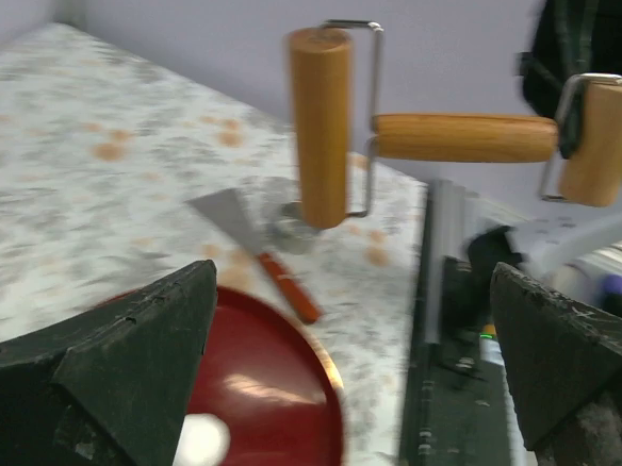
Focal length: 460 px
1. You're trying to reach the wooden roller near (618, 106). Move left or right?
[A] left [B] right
[B] right
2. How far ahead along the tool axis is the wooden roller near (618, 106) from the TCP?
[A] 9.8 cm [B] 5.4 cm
[A] 9.8 cm
